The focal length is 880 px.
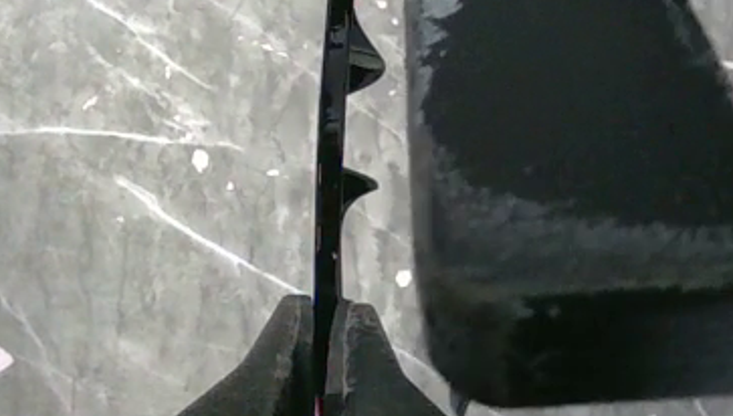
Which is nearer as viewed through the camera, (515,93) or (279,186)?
(515,93)

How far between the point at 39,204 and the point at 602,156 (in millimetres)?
312

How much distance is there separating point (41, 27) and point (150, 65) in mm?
42

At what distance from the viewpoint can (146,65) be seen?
0.340 meters

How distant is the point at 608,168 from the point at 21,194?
31.4 centimetres

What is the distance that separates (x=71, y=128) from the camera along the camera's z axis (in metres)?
0.334

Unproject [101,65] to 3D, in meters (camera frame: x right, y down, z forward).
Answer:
(-0.101, -0.055, 0.336)

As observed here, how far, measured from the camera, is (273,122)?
0.351m

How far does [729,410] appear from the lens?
39.6 centimetres

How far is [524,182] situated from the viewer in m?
0.052

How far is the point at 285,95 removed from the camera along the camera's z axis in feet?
1.152

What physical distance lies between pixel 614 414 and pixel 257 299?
167 mm

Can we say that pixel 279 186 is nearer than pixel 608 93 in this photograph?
No

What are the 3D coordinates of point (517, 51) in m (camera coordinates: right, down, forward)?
(0.011, -0.011, 0.062)

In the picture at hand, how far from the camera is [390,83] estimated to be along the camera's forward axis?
14.19 inches

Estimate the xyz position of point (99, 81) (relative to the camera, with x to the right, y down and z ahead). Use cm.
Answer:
(-10.2, -4.8, 33.6)

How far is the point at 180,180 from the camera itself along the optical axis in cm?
34.3

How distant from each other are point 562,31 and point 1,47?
310 millimetres

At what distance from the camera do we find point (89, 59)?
33.5 cm

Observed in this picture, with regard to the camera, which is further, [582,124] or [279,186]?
[279,186]

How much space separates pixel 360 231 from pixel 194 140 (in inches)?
2.97
